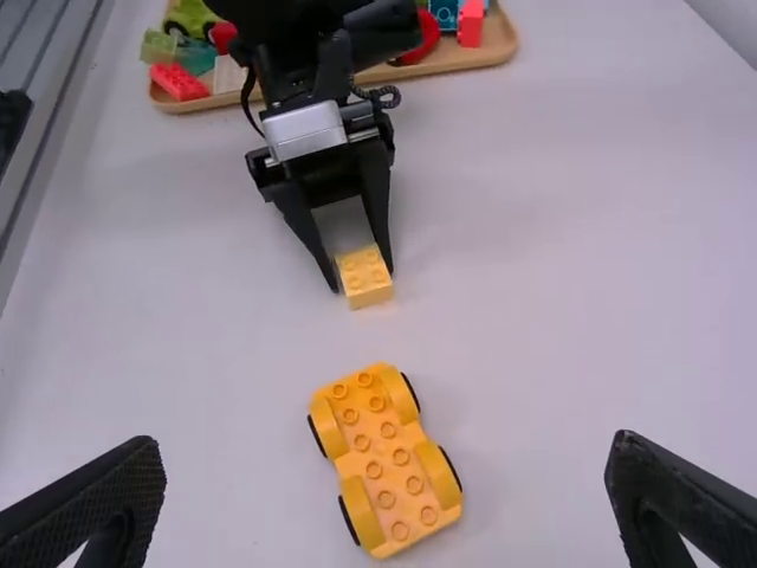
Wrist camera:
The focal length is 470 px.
1. Give the coordinates of the black wheel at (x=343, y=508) relative to where the fingertips meet when the gripper is closed, in cm, camera axes x right, y down, z forward.
(-1.9, 7.6, 14.0)
